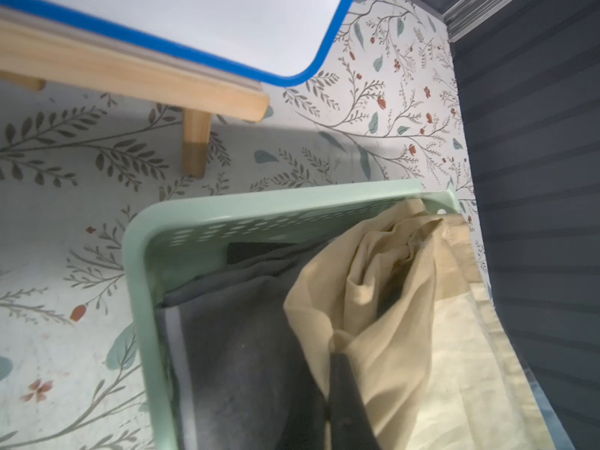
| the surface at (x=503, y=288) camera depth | 44.0 cm |
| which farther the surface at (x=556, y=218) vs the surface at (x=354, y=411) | the surface at (x=556, y=218) |
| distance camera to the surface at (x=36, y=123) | 15.8 cm |
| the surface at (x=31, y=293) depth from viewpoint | 14.9 cm |
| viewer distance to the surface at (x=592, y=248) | 33.6 cm |
